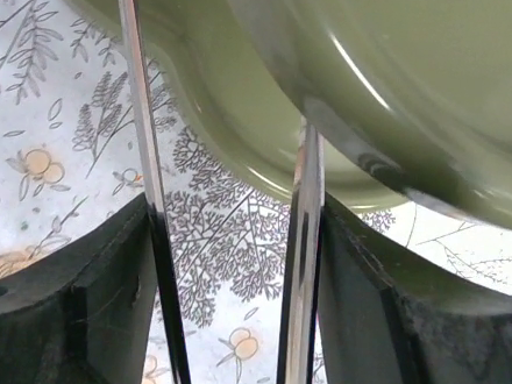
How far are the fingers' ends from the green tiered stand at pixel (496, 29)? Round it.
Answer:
The fingertips are 9 centimeters from the green tiered stand at pixel (496, 29).
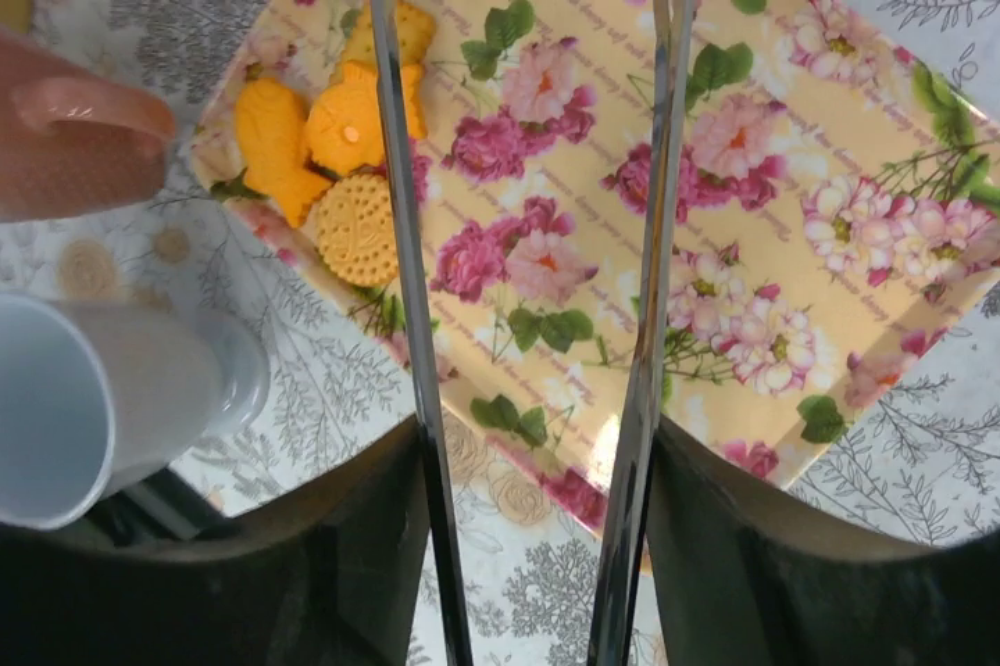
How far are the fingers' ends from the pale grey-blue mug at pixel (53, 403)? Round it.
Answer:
The fingertips are 22 centimeters from the pale grey-blue mug at pixel (53, 403).
